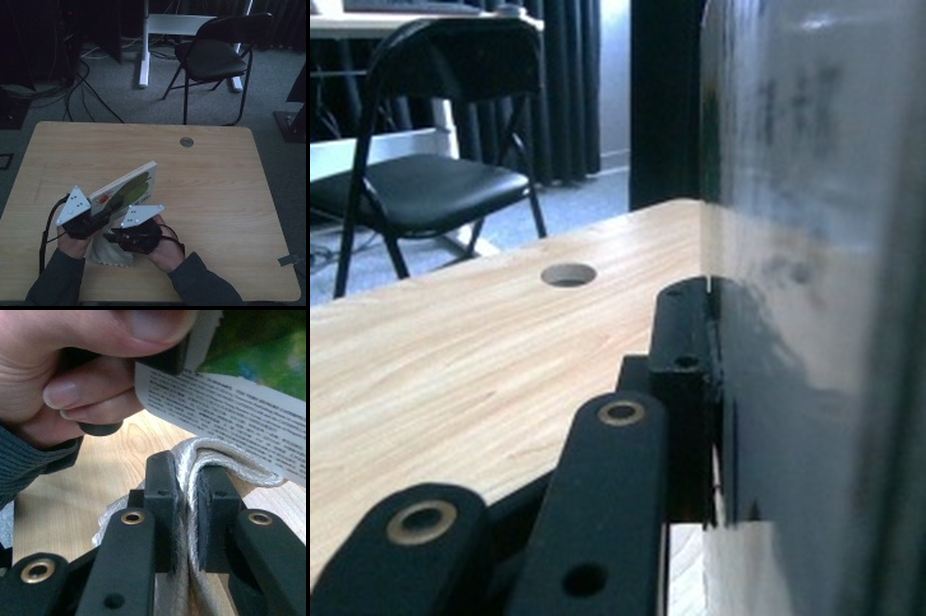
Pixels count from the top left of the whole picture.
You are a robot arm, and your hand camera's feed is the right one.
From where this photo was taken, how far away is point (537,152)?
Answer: It's about 242.3 cm away.
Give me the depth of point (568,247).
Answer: About 57.5 cm from the camera.
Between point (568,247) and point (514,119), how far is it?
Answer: 90.7 cm or so.
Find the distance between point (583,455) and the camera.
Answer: Looks like 7.0 cm.
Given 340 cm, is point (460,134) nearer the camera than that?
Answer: Yes
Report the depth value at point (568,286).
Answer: Close to 50.1 cm.
